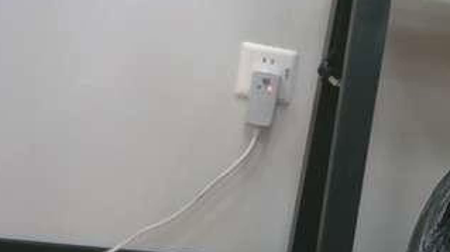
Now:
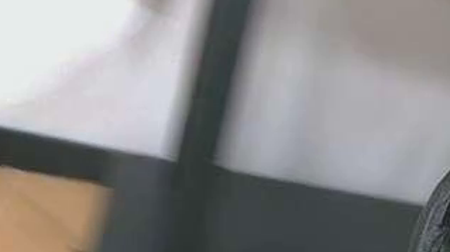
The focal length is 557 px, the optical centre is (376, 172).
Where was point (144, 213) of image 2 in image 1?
out of view
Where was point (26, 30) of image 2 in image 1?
[161, 170]
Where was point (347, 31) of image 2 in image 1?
[421, 136]
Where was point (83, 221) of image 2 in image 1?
out of view
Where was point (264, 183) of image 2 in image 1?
out of view
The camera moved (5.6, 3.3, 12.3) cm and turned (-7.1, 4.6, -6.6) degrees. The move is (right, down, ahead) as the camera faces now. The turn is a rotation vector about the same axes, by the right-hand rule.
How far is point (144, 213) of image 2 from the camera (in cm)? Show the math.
Match in image 1: out of view, so can't triangulate
Estimated depth ≈ 66.6 cm
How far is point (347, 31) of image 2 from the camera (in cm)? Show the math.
Match in image 1: (421, 136)
Lens distortion: small
Without the rotation = (421, 136) rotated by (7.1, -4.6, 6.6) degrees = (384, 69)
Parallax in y = 69 - 31 = 38 px
Pixels from centre = 69 - 172 = -103 px
Depth = (focal length · move down - pixels from centre · move ahead) / parallax = (557 · 3.3 - (-103) · 12.3) / 38 = (1838.1 - (-1266.9)) / 38 = 3105 / 38 = 81.7 cm
